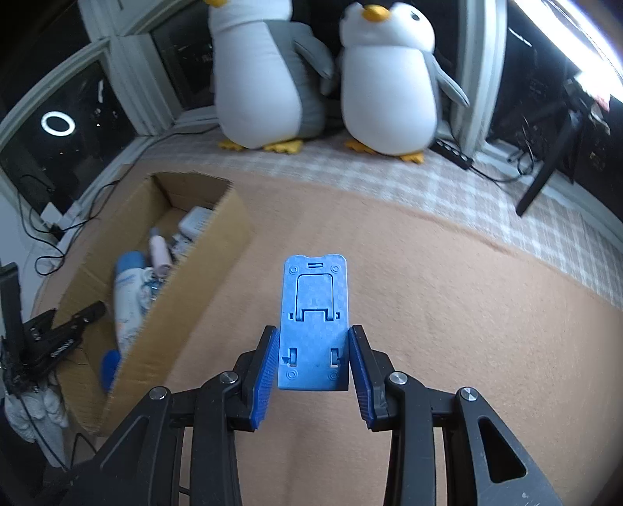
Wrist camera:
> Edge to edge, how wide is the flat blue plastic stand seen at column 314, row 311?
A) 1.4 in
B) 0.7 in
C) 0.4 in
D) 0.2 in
A) 1.4 in
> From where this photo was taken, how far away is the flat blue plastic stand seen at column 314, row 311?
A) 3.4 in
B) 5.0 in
B) 5.0 in
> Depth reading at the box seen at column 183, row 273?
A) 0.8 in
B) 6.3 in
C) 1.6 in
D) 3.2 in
B) 6.3 in
